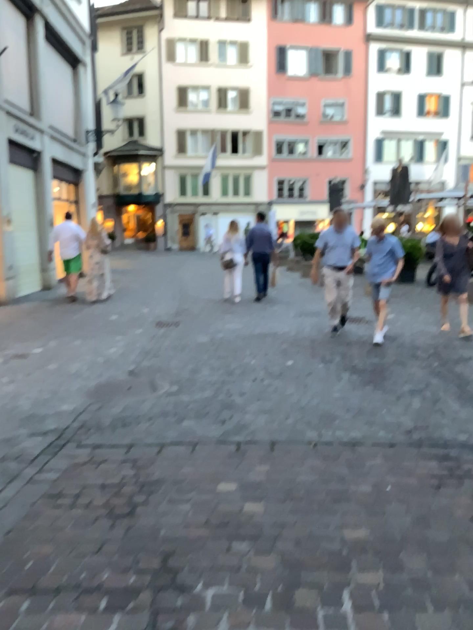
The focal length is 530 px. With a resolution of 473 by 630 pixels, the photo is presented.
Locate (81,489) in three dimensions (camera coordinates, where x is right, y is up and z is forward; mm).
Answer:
(-796, -939, 2729)

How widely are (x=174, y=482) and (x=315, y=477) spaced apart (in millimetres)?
730

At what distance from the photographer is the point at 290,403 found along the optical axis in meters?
3.93

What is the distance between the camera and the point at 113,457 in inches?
122

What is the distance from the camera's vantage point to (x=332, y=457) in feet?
9.80

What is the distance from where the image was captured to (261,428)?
3.47 metres

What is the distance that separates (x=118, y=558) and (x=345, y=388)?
8.32ft

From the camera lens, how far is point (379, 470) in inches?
111

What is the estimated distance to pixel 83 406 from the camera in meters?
4.08

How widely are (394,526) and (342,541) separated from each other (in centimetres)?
27

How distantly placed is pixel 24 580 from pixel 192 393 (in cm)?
231

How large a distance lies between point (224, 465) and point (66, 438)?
3.85 ft

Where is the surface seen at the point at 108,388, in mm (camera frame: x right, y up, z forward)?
(-1079, -687, 4488)

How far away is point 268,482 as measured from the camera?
2701 mm

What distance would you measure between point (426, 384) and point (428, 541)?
232 centimetres

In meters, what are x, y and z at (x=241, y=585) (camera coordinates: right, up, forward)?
(0.02, -1.01, 1.92)

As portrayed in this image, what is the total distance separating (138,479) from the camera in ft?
9.19

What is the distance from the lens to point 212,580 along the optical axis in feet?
6.40
